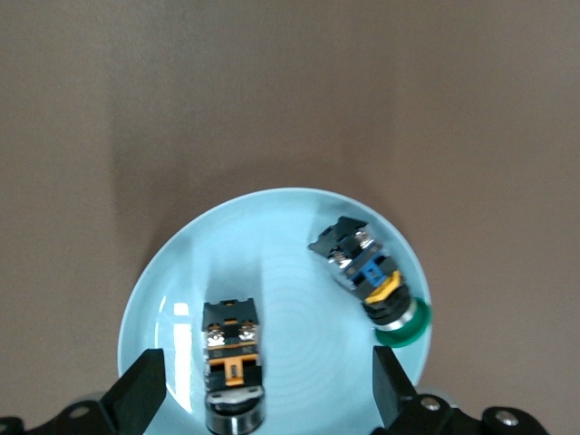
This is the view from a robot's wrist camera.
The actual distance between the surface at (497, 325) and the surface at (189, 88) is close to 26.7 cm.
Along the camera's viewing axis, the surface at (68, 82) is 17.4 cm out.
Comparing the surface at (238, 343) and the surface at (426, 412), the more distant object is the surface at (238, 343).
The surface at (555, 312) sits 27.2 cm from the camera.
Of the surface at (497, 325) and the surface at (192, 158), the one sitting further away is the surface at (497, 325).
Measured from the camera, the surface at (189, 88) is 18.8 cm away.
